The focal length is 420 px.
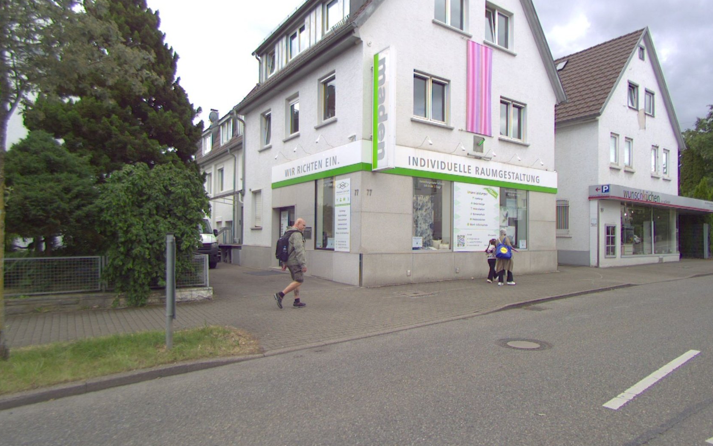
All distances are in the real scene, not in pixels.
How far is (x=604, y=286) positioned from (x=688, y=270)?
26.1 feet

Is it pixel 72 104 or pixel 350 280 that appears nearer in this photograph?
pixel 72 104

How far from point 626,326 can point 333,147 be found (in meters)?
8.40

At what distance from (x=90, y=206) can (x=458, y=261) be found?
1034 centimetres

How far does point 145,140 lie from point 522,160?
12.8 meters

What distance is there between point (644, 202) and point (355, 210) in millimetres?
18961

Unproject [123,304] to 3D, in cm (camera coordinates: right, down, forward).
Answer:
(-453, 152, 802)

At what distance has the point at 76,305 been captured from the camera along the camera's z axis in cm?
770

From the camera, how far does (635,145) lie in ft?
71.5

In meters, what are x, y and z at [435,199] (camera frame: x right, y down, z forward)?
(2.94, -0.84, 15.88)

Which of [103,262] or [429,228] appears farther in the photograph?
[429,228]

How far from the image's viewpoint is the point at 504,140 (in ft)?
50.3

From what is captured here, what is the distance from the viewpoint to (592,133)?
19.4 meters

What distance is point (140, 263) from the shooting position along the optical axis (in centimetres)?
826

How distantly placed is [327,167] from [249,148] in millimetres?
6663

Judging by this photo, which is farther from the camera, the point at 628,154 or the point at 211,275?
the point at 628,154

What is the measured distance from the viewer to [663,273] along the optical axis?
1660 centimetres

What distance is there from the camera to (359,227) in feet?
37.6

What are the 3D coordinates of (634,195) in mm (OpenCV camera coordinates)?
(13262, -1250, 20438)

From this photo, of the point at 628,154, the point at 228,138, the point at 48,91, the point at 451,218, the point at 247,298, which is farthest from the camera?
the point at 228,138

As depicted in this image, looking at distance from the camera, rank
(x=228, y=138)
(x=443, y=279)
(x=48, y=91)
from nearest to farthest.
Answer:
(x=48, y=91), (x=443, y=279), (x=228, y=138)

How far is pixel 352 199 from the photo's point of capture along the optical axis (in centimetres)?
1167

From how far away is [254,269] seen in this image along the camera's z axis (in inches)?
578
